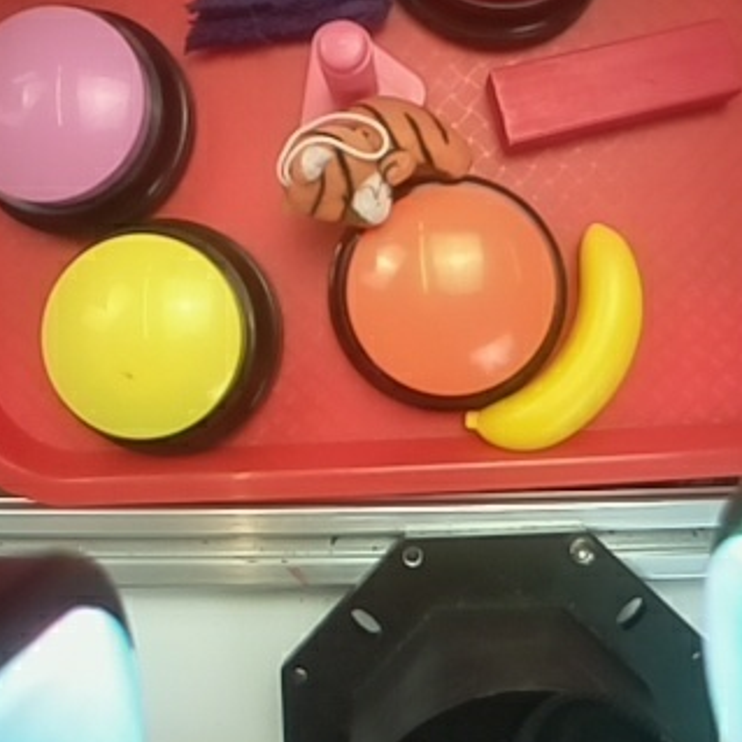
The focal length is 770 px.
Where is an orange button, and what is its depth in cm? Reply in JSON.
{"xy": [450, 291], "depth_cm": 25.5}
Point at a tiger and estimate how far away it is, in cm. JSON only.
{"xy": [371, 157], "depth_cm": 23.7}
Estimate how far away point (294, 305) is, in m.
0.288
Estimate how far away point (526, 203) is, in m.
0.277
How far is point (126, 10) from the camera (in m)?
0.292
